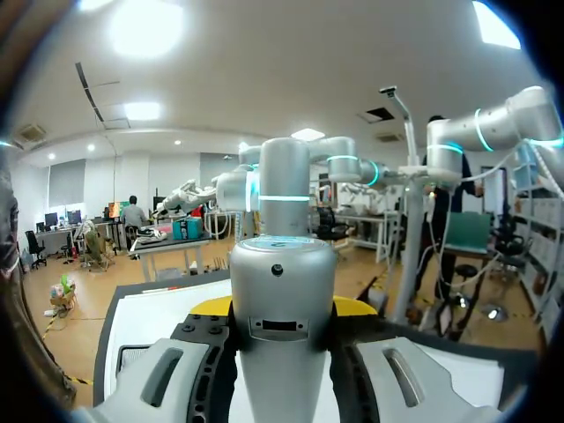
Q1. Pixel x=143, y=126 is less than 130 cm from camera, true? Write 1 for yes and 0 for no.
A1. 0

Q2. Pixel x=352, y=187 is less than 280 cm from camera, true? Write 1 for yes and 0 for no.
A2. 0

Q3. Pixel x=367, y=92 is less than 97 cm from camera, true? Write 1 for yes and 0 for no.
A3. 0

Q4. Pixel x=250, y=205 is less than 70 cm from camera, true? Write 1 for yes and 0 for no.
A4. 1

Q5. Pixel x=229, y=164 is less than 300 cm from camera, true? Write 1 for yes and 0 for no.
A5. 0

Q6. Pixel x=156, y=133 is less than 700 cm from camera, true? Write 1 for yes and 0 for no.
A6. 1

